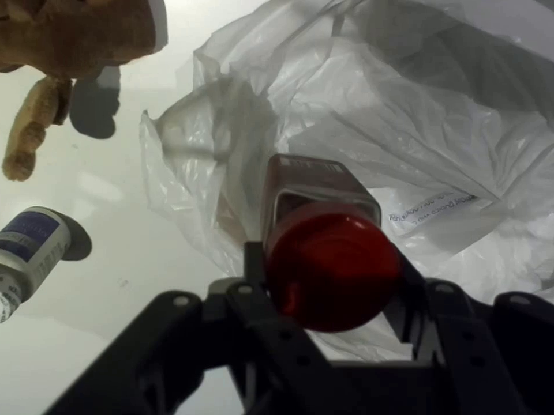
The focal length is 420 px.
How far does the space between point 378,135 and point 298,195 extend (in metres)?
0.116

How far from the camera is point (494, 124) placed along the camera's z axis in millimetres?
259

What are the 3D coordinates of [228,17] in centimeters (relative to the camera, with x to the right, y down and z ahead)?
(-2.8, -11.1, 24.7)

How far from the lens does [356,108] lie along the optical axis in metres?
0.241

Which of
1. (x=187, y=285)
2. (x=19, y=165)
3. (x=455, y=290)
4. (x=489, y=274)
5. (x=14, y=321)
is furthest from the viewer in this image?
(x=14, y=321)

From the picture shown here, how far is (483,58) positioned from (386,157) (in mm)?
72

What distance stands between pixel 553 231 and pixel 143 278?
0.998 feet

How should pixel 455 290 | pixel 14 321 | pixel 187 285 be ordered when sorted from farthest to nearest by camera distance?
pixel 14 321, pixel 187 285, pixel 455 290

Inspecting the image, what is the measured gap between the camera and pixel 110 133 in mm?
285

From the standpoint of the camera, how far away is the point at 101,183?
12.05 inches

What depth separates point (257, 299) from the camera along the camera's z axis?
120 mm

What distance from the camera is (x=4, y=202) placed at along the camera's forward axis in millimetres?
319

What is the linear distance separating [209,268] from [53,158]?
14.6 centimetres

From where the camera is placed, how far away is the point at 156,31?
0.251 meters

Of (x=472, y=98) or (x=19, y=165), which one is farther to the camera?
(x=472, y=98)

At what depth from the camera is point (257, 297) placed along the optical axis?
12.1 cm

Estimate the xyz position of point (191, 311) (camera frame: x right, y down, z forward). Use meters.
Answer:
(-0.023, 0.028, 0.111)

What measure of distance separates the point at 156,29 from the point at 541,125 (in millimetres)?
236

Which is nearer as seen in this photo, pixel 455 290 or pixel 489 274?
pixel 455 290

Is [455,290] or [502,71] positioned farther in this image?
[502,71]

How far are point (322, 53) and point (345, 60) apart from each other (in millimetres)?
14

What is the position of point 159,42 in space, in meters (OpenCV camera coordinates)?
(-0.072, -0.101, 0.254)

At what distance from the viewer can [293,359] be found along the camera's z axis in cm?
8.9
